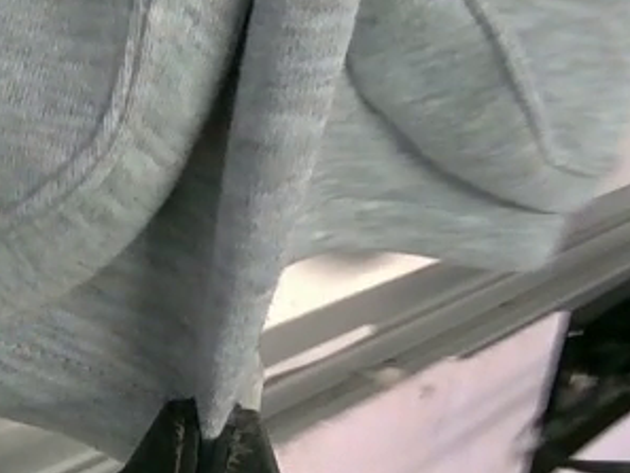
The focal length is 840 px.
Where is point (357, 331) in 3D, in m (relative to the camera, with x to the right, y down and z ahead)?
(0.014, 0.033, 0.288)

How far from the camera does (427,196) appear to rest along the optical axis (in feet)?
0.773

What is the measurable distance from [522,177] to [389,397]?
118 millimetres

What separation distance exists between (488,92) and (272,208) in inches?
4.36

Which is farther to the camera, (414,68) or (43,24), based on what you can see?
(414,68)

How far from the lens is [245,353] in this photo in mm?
132

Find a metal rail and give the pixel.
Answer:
(516,270)

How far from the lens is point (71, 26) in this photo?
0.124 m

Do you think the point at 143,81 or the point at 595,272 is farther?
the point at 595,272

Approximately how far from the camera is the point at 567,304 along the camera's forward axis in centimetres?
41.4

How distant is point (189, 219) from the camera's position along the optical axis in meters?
0.135

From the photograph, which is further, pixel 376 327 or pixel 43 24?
pixel 376 327

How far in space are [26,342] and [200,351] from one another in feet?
0.111

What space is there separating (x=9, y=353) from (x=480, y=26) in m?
0.139

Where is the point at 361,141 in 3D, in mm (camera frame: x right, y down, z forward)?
(12, -24, 218)

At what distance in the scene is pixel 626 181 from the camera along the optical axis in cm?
42.6

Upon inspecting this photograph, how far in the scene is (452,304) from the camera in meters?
0.332

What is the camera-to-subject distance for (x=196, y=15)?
0.418 ft
